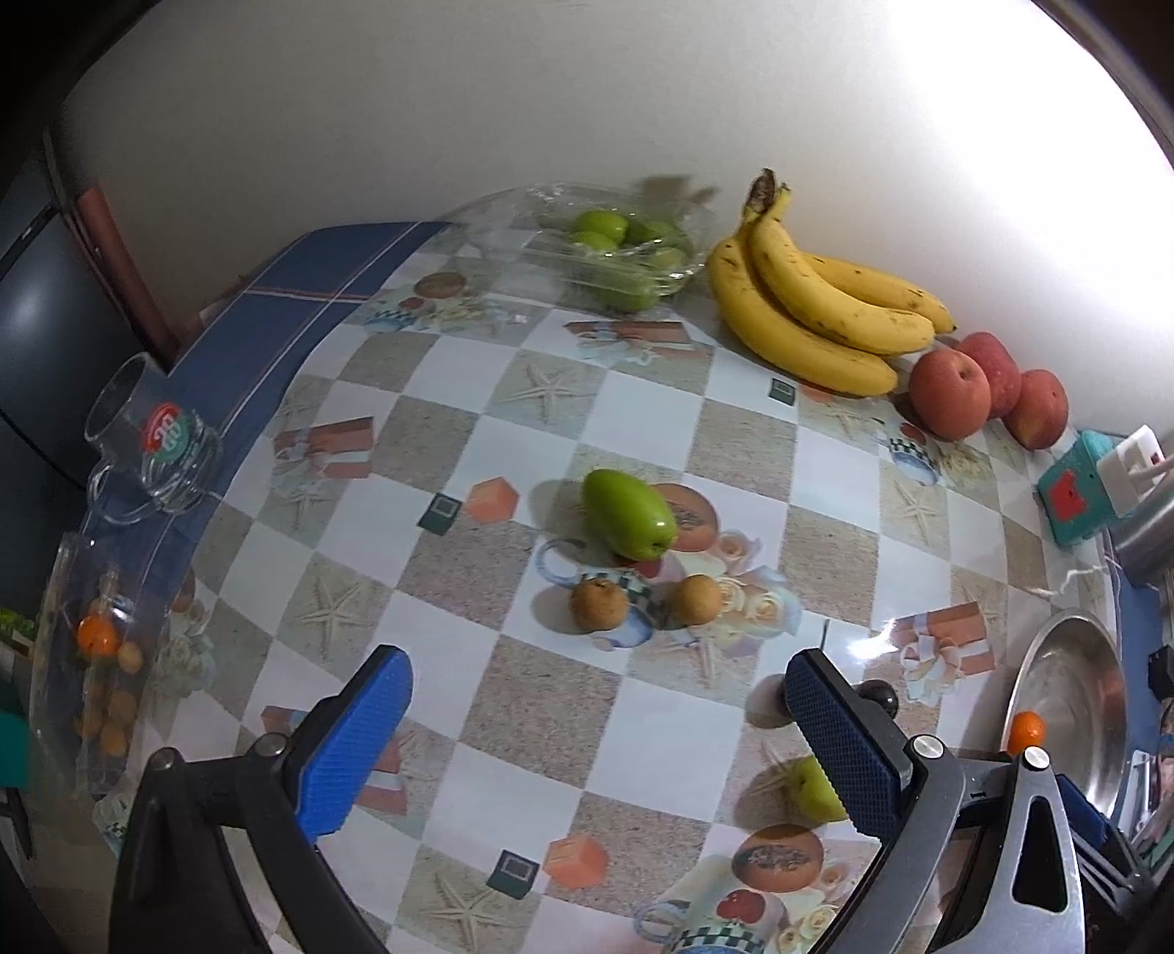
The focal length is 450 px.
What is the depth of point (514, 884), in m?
0.16
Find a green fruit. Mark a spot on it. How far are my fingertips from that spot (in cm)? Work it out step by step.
Where the fingertips would meet: at (593, 634), depth ≈ 13.1 cm
Green fruit: at (629, 514), depth ≈ 21.9 cm
Ahead = object depth − fingertip depth = 21.9 − 13.1 = 8.8 cm
Right of the fingertips ≈ 1.7 cm
Down from the fingertips ≈ -3.6 cm
Distance = √(ahead² + right² + down²) = √(8.8² + 1.7² + (-3.6)²) = 9.7 cm
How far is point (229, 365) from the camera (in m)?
0.33
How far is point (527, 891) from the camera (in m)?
0.16
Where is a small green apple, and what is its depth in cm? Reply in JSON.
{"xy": [813, 793], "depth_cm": 15.9}
